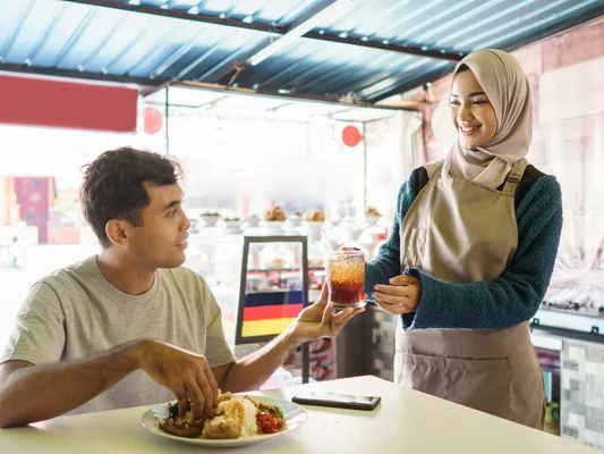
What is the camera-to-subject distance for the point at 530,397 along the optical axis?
212cm

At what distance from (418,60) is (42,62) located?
2.86 m

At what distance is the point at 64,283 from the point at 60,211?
11.1 feet

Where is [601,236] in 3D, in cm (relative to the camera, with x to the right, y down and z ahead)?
(186, 6, 417)

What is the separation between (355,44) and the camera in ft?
15.4

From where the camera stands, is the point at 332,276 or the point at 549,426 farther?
the point at 549,426

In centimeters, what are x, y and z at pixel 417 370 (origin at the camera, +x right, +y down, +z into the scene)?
(39, 48, 223)

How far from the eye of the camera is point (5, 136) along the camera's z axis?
184 inches

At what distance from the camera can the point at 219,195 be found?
16.9ft

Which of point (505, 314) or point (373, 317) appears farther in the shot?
point (373, 317)

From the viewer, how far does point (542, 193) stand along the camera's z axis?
2.08 meters

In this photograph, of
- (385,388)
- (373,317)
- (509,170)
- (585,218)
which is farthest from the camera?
(373,317)

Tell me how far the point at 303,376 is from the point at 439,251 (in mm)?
2260

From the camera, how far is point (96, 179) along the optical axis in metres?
1.86

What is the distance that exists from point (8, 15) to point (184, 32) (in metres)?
1.07

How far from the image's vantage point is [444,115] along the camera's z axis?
18.4 ft

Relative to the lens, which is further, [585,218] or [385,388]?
[585,218]

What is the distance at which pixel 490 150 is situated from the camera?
2259mm

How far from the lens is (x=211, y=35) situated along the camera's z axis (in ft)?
14.7

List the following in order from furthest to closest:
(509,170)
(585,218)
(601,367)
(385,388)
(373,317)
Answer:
(373,317) > (585,218) > (601,367) > (509,170) > (385,388)

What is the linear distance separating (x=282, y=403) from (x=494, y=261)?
95 centimetres

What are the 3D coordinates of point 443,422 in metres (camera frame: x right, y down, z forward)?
(0.31, 0.43, 1.46)

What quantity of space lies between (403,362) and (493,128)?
84cm
